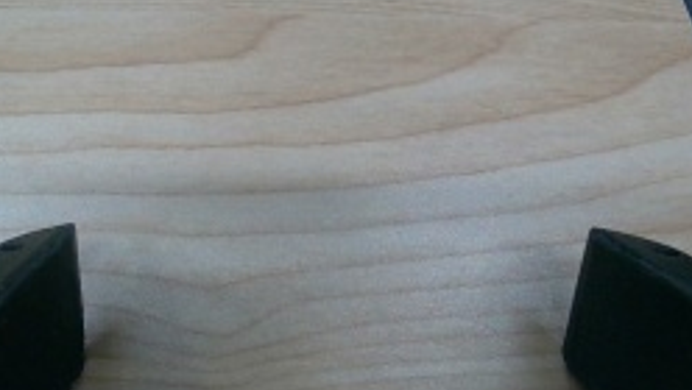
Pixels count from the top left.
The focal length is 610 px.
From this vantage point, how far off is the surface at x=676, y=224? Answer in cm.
Around 12.1 cm.
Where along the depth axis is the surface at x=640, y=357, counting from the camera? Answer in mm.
Around 80 mm.
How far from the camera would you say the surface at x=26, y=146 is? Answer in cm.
Around 11.4 cm.
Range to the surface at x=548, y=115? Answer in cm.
Around 13.2 cm.
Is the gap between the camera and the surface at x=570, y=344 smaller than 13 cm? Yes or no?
Yes.
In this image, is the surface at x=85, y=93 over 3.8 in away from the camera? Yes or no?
Yes.
